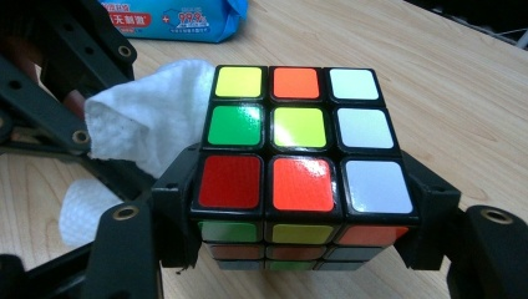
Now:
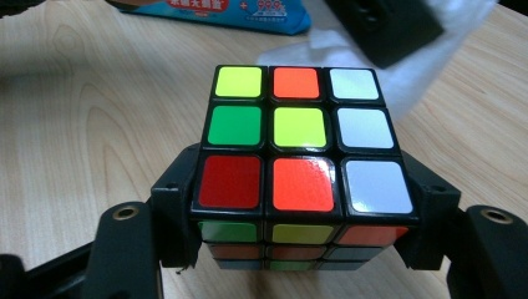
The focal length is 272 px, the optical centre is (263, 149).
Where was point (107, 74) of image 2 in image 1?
hidden
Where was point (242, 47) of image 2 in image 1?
[169, 59]
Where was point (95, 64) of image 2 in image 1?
hidden
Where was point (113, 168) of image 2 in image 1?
[36, 184]
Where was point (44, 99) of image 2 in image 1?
out of view
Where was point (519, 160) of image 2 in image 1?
[414, 135]
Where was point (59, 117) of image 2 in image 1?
out of view
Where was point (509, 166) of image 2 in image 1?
[406, 141]
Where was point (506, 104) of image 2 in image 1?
[407, 88]
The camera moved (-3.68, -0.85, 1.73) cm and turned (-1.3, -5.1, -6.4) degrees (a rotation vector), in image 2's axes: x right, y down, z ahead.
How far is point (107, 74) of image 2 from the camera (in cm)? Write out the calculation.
Match in image 1: hidden, so can't triangulate
Estimated depth ≈ 21.1 cm
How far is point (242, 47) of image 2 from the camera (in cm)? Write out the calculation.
Match in image 1: (169, 59)
Lens distortion: small
With the camera's turn undone = (169, 59) rotated by (1.3, 5.1, 6.4) degrees = (205, 46)
Disparity in x = 205 - 242 = -37 px
Pixels from centre = 205 - 263 = -58 px
Depth = (focal length × move right - pixels from centre × move ahead) / disparity = (272 × (-3.68) - (-58) × 1.73) / (-37) = (-1000.96 - (-100.34)) / (-37) = -900.62 / (-37) = 24.3 cm
